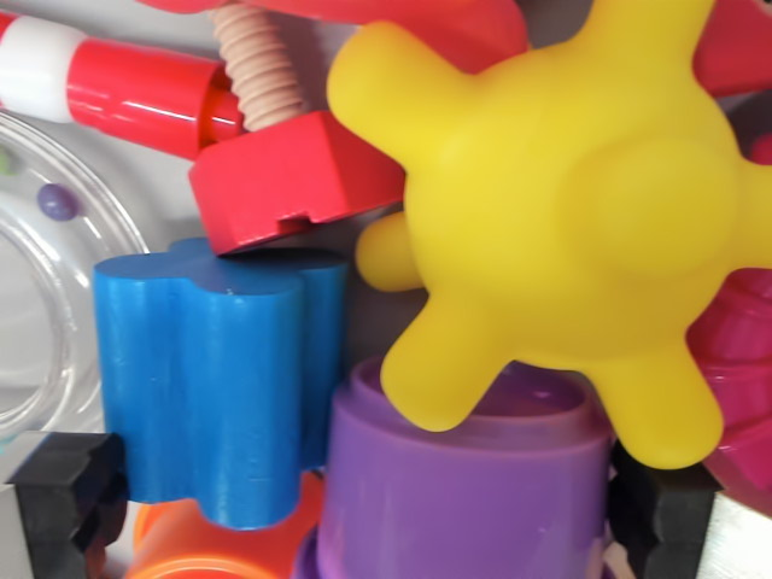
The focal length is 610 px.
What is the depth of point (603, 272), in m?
0.073
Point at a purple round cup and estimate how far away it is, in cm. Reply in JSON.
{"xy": [497, 497], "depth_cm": 9.0}
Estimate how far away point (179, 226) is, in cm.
12.5
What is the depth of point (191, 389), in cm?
9.6
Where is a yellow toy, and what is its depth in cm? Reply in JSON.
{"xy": [585, 202], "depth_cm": 7.0}
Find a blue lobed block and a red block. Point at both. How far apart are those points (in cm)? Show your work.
Blue lobed block: pixel (221, 349), depth ≈ 9.1 cm
Red block: pixel (282, 177), depth ≈ 9.6 cm
Gap across the image ≈ 2.8 cm
Depth gap = 9.6 − 9.1 = 0.5 cm
Total distance = √(gap across the image² + depth gap²) = √(2.8² + 0.5²) = 2.8 cm
